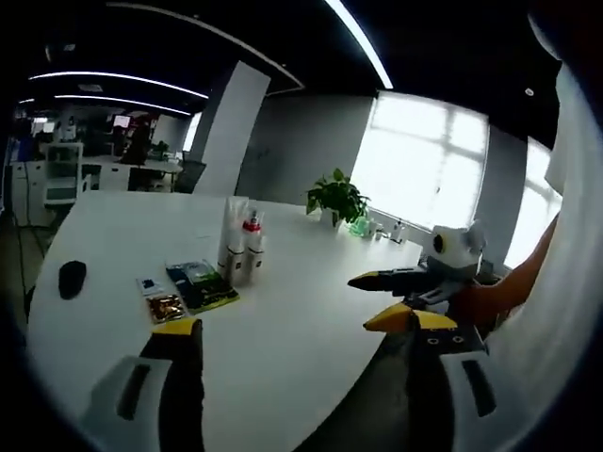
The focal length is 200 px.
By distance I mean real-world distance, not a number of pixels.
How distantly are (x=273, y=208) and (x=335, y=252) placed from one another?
0.674 meters

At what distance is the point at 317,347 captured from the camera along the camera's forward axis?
29.9 cm

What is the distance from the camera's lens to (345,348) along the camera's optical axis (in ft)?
1.008

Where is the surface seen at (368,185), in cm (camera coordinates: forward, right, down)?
(258.4, 87.8, -56.2)

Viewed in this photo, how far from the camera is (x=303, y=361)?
0.854 feet

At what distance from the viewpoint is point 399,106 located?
7.325 feet

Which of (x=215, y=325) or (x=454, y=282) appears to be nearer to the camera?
(x=454, y=282)

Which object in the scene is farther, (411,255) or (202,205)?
(411,255)

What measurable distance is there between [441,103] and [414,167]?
43.24 inches

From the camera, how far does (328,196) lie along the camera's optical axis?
3.981 ft

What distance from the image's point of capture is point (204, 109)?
2608 millimetres

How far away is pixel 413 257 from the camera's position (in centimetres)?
118.7

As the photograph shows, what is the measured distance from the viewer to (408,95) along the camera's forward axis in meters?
2.119

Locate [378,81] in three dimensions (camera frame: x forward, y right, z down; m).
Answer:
(2.328, 1.144, -2.248)

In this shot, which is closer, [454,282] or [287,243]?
[454,282]

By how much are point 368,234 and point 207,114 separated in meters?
2.953

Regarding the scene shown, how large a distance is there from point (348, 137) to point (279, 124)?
144.8cm

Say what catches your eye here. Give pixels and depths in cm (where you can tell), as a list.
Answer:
- red collar [252, 226]: 42.4 cm
- black mouse [71, 278]
- white table [283, 348]: 27.6 cm
- tall white tube [232, 239]: 38.0 cm
- potted plant [334, 198]: 120.1 cm
